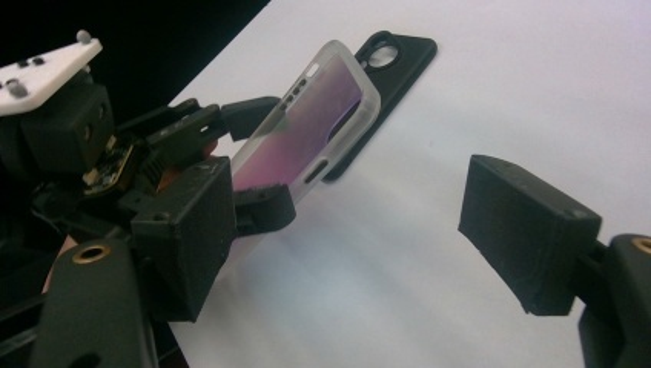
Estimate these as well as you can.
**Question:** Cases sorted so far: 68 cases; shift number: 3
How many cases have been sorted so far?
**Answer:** So far, 68 cases have been sorted.

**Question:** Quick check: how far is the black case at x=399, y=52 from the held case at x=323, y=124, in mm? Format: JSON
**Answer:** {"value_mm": 173}

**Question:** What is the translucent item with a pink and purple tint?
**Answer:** It looks like a phone case.

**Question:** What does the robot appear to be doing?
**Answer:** It appears to be handling phone cases on a white surface.

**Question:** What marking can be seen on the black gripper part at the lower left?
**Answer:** It has a brass-coloured ring around a hole.

